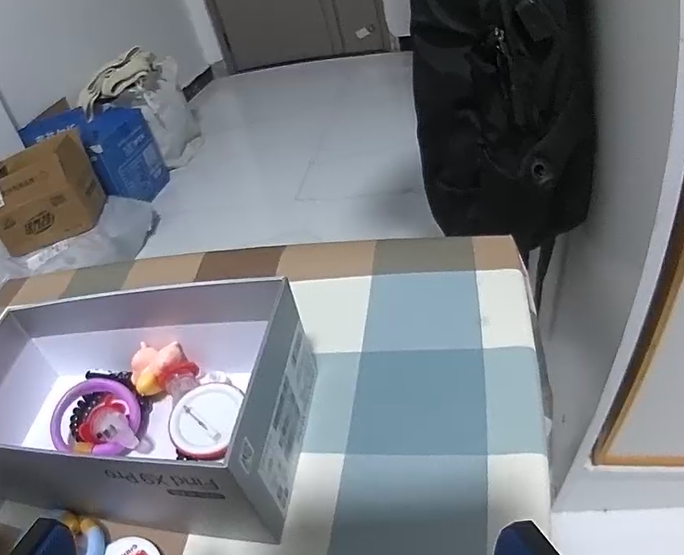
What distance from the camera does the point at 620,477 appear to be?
18.99 inches

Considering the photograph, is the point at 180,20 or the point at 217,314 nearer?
the point at 217,314

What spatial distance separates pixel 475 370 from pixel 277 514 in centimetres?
11.7

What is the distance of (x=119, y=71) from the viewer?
1.293 meters

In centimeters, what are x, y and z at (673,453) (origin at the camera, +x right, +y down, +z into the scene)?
(38.0, 17.3, 45.0)

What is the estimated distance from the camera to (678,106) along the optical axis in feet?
0.775

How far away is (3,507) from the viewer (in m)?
0.210

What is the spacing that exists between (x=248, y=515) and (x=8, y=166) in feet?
4.221

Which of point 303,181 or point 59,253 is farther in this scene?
point 303,181

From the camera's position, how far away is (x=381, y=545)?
0.174 metres

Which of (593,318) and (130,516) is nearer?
(130,516)

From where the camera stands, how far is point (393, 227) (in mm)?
1110

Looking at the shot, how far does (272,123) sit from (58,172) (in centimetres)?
88.6

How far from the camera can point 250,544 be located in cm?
18.3

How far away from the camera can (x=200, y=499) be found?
0.161m

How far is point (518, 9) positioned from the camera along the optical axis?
335 millimetres

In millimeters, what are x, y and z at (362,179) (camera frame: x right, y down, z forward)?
(56, -260, 1304)

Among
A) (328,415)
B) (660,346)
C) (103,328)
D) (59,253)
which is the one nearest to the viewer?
(328,415)

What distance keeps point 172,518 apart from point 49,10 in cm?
173.0

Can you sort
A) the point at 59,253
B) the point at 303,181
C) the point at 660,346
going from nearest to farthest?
1. the point at 660,346
2. the point at 59,253
3. the point at 303,181

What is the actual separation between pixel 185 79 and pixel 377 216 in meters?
1.552

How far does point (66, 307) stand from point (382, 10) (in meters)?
2.361

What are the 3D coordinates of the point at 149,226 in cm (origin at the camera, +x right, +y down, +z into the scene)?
(-49.1, -14.6, 123.2)
